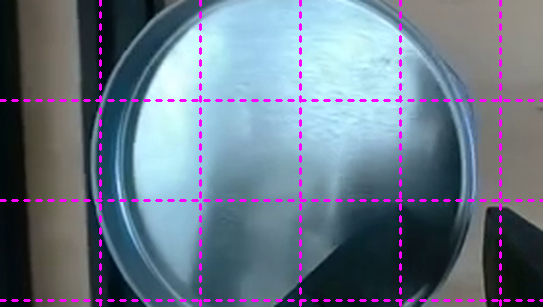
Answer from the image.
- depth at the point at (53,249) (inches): 8.6
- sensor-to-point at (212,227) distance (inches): 5.1
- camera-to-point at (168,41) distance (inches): 5.1
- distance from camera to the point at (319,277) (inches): 3.1
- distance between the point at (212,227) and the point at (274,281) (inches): 0.7
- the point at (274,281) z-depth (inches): 5.0
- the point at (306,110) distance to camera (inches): 4.8
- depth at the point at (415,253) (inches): 4.6
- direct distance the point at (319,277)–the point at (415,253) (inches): 1.7
